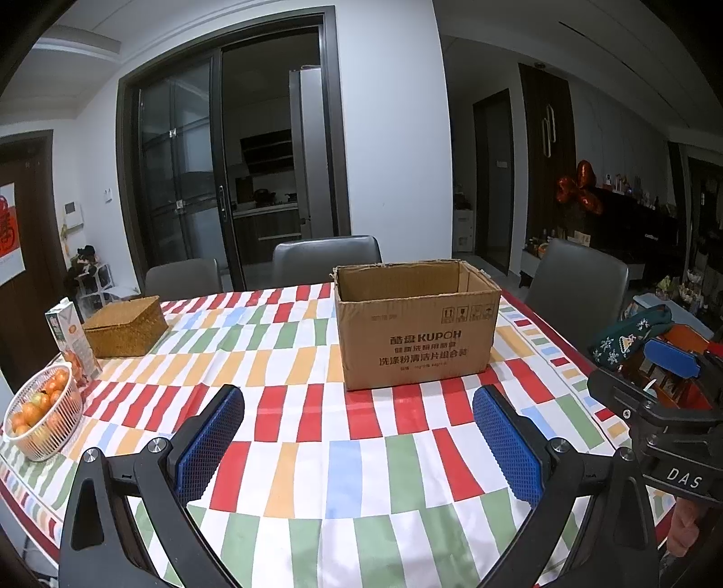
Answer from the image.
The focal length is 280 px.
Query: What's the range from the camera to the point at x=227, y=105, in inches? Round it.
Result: It's roughly 105 inches from the lens.
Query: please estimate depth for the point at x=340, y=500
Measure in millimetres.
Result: 252 millimetres.
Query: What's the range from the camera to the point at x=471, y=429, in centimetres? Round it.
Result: Depth: 33 centimetres.
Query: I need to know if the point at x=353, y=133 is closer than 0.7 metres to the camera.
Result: No
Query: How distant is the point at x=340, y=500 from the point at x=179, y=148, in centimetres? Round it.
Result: I get 199 centimetres.
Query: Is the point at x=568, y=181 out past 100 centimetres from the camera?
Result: Yes
